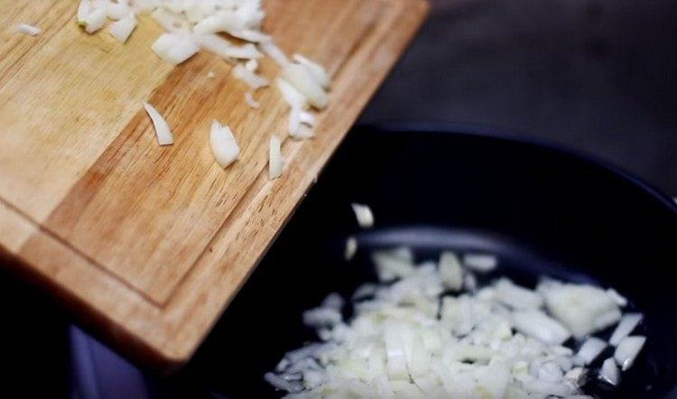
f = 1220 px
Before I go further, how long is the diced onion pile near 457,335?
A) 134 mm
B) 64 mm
A) 134 mm

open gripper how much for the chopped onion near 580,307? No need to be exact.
18 mm

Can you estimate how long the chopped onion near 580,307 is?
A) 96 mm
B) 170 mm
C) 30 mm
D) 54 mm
C) 30 mm

